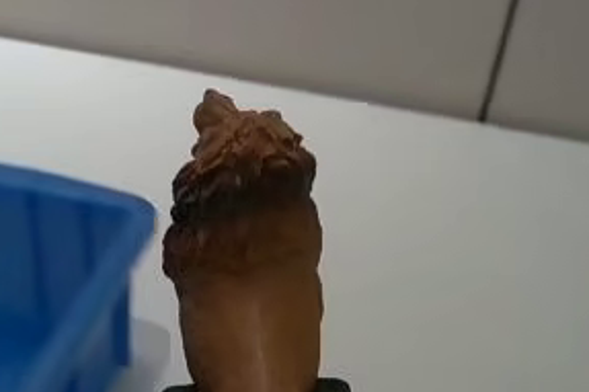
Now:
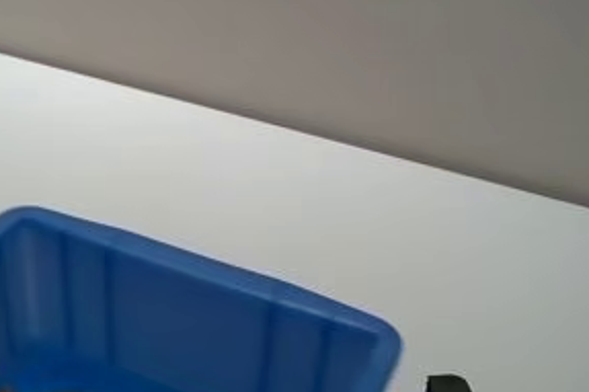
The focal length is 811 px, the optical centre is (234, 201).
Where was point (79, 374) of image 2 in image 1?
out of view
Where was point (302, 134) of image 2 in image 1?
[98, 57]
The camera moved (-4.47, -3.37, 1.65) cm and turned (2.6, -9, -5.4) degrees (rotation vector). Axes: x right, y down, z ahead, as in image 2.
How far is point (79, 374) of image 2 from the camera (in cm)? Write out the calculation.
Match in image 1: out of view, so can't triangulate
Estimated depth ≈ 36.9 cm
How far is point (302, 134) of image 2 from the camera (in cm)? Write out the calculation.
Match in image 1: (98, 57)
Lens distortion: small
With the camera's turn undone = (98, 57) rotated by (-2.6, 9, 5.4) degrees = (239, 90)
Parallax in x = 239 - 302 = -63 px
Pixels from centre = 239 - 234 = 5 px
Depth = (focal length · move right - pixels from centre · move ahead) / parallax = (811 · (-4.47) - 5 · 1.65) / (-63) = (-3625.17 - 8.25) / (-63) = -3633.42 / (-63) = 57.7 cm
